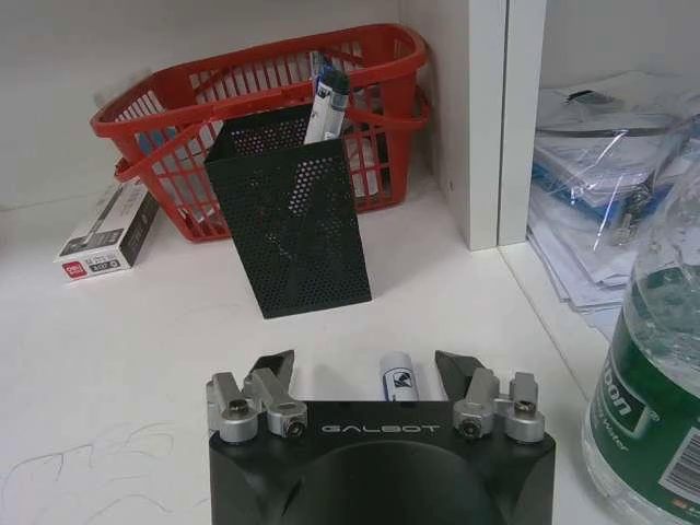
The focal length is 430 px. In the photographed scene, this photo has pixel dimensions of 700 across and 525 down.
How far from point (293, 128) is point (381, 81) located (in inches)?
2.60

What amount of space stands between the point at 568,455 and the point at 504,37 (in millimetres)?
200

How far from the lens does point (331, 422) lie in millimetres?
128

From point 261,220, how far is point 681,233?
18.5 centimetres

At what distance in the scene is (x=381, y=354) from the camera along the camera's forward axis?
0.240m

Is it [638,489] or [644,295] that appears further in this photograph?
[638,489]

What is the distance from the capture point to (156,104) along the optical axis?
0.404 metres

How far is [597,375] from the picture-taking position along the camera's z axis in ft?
0.675

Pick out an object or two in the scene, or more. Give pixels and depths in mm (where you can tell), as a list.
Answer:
- small box (105, 230): 375 mm
- water bottle (652, 417)
- red basket (252, 88)
- pen (325, 96): 205 mm

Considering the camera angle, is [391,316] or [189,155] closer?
[391,316]

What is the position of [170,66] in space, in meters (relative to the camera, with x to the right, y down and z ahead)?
(-0.177, -0.203, 0.431)

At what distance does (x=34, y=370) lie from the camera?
28.1 cm

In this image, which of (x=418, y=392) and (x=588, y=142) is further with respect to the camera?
(x=588, y=142)

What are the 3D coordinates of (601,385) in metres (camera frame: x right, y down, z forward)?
(0.088, 0.041, 0.146)

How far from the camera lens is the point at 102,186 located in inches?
19.84

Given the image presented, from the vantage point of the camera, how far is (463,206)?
0.293m

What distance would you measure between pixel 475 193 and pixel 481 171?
0.015m

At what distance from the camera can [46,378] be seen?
27.3 centimetres
